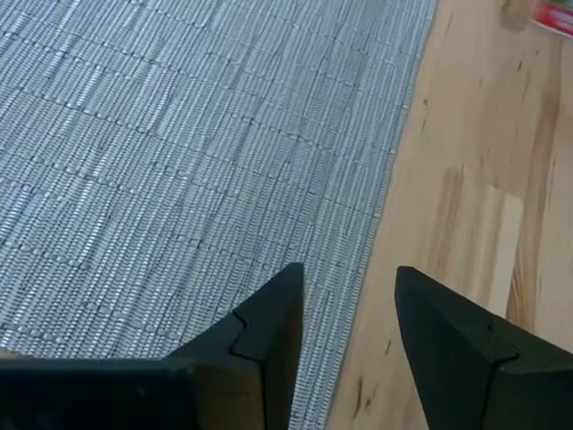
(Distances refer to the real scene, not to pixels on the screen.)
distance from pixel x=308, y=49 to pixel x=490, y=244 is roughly 119 mm
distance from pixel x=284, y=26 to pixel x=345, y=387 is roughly 155 mm
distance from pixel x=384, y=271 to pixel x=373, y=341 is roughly 27 mm
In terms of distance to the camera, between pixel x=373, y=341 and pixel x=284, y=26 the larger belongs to pixel x=284, y=26.
